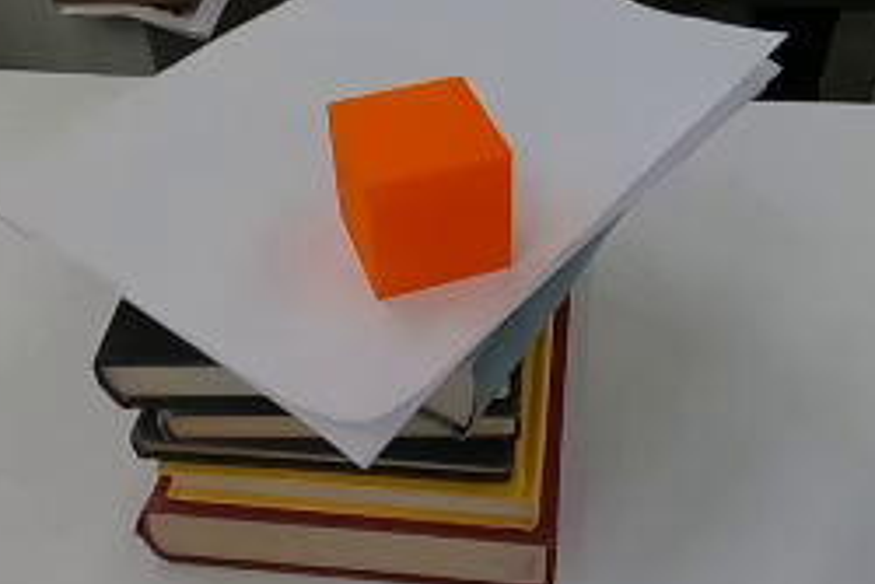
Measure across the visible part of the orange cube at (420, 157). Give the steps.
Physical span ≈ 6.9 cm
Edge pixels: (404, 85), (448, 280)
Span in pixels = √((448 - 404)² + (280 - 85)²) = 200 px
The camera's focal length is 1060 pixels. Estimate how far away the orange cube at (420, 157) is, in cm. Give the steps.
Distance = focal length × physical span / span in pixels = 1060 × 6.9 / 200 = 36.6 cm
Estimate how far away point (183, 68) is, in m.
0.47
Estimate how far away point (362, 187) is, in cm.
33.1
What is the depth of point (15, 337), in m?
0.59
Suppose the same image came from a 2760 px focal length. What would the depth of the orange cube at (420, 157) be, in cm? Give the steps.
Distance = focal length × physical span / span in pixels = 2760 × 6.9 / 200 = 95.2 cm
